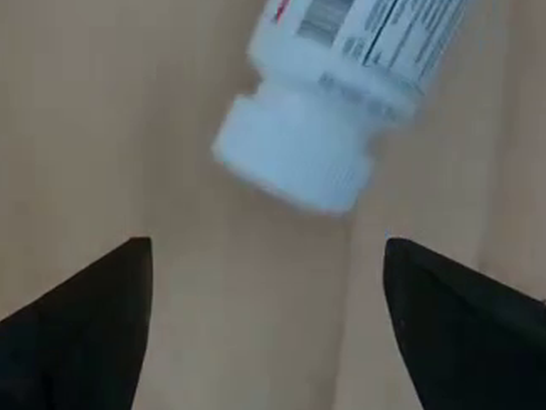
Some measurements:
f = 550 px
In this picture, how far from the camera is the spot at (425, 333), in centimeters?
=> 9 centimeters
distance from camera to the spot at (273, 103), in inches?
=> 6 inches
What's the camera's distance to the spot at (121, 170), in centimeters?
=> 18 centimeters
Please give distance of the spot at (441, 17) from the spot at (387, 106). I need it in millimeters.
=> 25 millimeters
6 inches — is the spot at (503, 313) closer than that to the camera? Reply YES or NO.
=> YES
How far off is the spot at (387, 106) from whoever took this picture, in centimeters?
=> 14 centimeters
